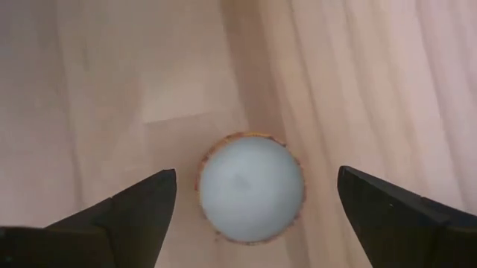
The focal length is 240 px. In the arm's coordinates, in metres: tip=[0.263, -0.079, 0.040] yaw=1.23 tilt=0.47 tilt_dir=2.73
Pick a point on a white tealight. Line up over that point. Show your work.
White tealight: pixel (252, 185)
Where the gripper would land: (254, 174)
Error right in the image ~ -0.001 m
Error up in the image ~ -0.006 m
Image right, in the arm's axes = (cos(yaw), sin(yaw)) = (cos(1.23), sin(1.23)) = (0.334, 0.942)
Image up, in the arm's axes = (-sin(yaw), cos(yaw)) = (-0.942, 0.334)
Move = error right * image right + error up * image up = -0.001 * (0.334, 0.942) + (-0.006) * (-0.942, 0.334) = (0.005, -0.003) m
New position = tip + move = (0.263, -0.079) + (0.005, -0.003) = (0.268, -0.082) m
Distance to move = sqrt(0.005**2 + (-0.003)**2) = 0.006 m
Already lined up (within 0.02 m)? 0.006 < 0.02, so yes
